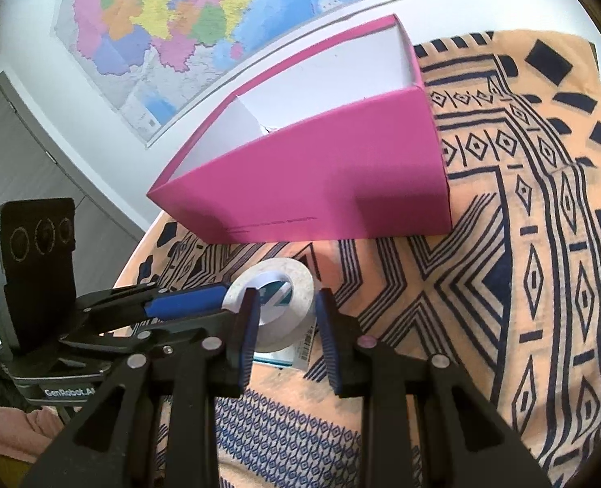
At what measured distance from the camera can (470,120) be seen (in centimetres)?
19.1

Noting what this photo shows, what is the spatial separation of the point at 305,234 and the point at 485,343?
15.9cm

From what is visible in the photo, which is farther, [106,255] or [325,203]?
[106,255]

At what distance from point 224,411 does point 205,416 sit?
0.439ft

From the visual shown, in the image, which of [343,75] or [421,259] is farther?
[343,75]

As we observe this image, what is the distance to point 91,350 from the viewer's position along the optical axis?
79 millimetres

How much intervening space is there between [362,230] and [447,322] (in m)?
0.089

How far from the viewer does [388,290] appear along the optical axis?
0.151m

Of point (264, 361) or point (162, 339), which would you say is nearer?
point (162, 339)

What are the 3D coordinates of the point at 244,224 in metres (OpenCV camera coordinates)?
(-0.052, -0.018, 0.229)

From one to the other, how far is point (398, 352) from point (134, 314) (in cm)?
16.9

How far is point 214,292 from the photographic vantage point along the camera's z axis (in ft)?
0.496

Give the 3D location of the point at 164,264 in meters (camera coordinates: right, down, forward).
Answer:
(-0.210, 0.034, 0.349)

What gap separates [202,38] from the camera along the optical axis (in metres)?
0.309

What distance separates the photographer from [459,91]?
223 millimetres

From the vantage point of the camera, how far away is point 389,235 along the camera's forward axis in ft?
0.570

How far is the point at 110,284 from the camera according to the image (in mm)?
1087

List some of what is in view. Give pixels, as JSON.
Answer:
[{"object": "cloth", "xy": [520, 222]}]
